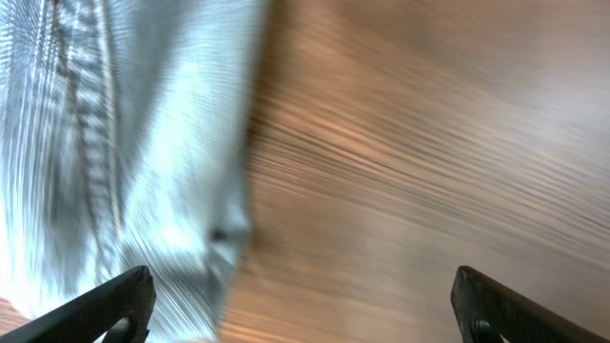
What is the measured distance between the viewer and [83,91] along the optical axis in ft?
0.384

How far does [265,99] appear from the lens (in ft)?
0.396

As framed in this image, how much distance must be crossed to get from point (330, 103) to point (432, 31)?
0.044m

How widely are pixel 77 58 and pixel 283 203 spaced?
9.8 centimetres

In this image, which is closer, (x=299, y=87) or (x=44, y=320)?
(x=44, y=320)

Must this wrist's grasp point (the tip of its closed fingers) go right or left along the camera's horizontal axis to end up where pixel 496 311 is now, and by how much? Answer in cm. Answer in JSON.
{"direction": "right", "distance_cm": 4.7}

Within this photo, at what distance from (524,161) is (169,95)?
0.155 metres

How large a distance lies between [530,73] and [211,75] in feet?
0.400

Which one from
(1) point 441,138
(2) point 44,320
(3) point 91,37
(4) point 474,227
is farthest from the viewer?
(4) point 474,227

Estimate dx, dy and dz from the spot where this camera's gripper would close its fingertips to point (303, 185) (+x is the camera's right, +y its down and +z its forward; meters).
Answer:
(0.000, -0.028, 0.047)

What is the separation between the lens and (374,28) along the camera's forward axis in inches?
4.27

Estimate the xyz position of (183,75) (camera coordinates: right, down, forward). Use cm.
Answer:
(-4.6, -3.6, 11.5)

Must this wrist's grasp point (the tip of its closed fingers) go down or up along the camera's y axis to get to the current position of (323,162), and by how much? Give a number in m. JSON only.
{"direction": "up", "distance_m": 0.038}

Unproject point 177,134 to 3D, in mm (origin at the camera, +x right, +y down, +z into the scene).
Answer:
(-53, -15, 127)

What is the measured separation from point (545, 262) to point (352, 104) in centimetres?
15.0

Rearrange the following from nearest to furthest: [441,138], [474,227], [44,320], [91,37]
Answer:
[44,320], [91,37], [441,138], [474,227]

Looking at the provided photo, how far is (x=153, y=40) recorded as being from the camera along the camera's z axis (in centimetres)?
10.8

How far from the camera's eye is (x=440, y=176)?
0.142 m

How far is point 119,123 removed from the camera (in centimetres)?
12.4

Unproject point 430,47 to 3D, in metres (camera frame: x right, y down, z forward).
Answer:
(0.045, -0.046, 0.112)

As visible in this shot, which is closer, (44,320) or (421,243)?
(44,320)

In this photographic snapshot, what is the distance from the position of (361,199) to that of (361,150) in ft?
0.087

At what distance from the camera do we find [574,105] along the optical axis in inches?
4.93

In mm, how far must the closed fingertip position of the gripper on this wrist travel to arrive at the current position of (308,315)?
113

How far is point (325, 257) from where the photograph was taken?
167 mm

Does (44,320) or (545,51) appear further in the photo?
(545,51)

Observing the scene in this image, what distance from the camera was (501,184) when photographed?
0.475ft
